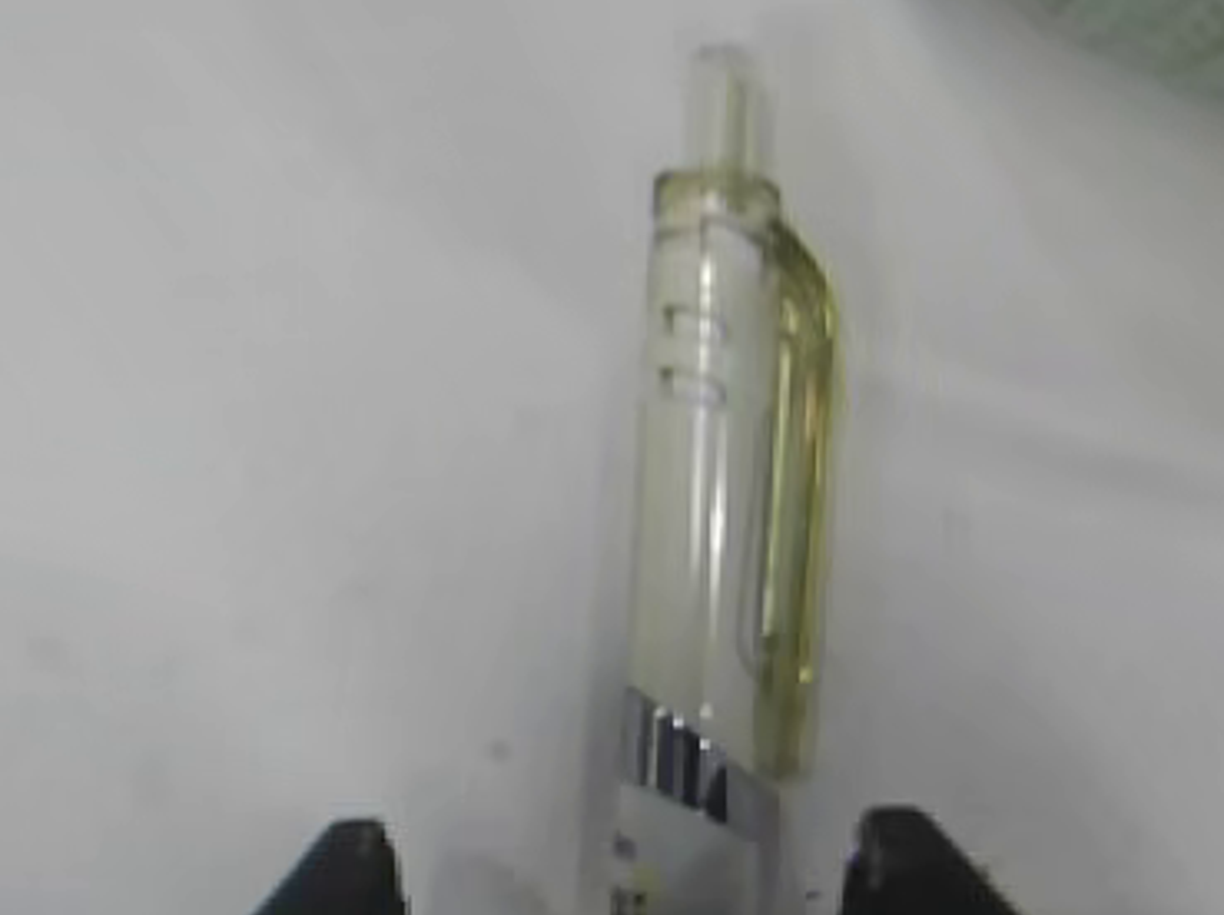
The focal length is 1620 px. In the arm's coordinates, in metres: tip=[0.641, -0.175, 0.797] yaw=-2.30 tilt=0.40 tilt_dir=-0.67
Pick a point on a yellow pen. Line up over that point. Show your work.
Yellow pen: at (708, 681)
Going straight down, the gripper lands at: (610, 841)
Error right in the image ≈ 0.008 m
Error up in the image ≈ 0.012 m
Image right, in the arm's axes = (cos(yaw), sin(yaw)) = (cos(-2.30), sin(-2.30)) = (-0.666, -0.746)
Image up, in the arm's axes = (-sin(yaw), cos(yaw)) = (0.746, -0.666)
Move = error right × image right + error up × image up = 0.008 × (-0.666, -0.746) + 0.012 × (0.746, -0.666) = (0.004, -0.014) m
Goal = tip + move = (0.641, -0.175) + (0.004, -0.014) = (0.645, -0.189) m
Distance to move = √(0.004² + (-0.014)²) = 0.015 m
Lined up before the move (within 0.02 m)? 0.015 < 0.02, so yes
